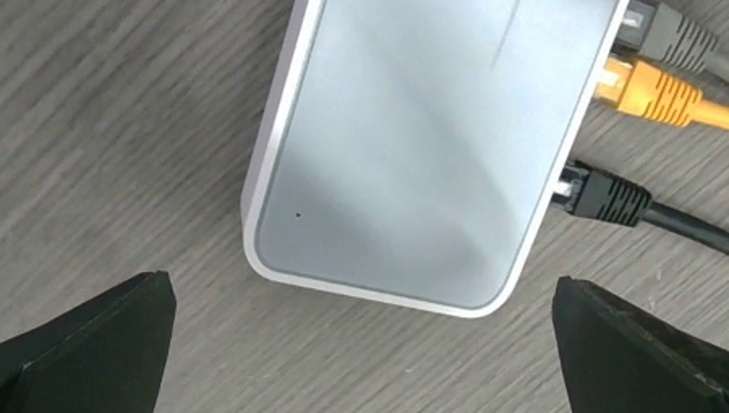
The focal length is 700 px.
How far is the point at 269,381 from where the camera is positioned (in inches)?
7.82

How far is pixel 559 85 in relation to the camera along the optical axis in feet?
0.521

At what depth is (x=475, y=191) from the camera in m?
0.164

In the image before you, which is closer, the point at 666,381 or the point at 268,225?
the point at 666,381

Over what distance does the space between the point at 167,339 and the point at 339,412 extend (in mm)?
77

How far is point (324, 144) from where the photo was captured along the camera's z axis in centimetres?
15.3

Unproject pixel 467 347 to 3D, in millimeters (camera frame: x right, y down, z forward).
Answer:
(31, 42, 208)

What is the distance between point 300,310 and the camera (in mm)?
193

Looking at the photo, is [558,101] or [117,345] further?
[558,101]

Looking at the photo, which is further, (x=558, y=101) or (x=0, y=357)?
(x=558, y=101)

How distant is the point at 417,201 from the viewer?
0.162m

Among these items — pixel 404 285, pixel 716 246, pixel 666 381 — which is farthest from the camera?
pixel 716 246

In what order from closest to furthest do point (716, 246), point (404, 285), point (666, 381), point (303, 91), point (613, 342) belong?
point (666, 381) < point (613, 342) < point (303, 91) < point (404, 285) < point (716, 246)

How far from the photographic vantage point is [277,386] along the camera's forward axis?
200mm

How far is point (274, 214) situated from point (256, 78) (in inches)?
1.36

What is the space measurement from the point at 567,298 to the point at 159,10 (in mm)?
109

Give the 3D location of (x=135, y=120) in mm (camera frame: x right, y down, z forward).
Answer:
(-54, -20, 166)

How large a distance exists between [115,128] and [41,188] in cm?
2.3

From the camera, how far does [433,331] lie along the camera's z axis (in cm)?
20.4

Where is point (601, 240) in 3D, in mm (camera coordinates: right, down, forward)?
(70, 10, 204)

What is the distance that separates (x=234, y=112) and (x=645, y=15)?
0.102 m

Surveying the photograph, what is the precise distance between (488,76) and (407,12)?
0.077 feet

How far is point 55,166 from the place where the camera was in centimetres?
16.6
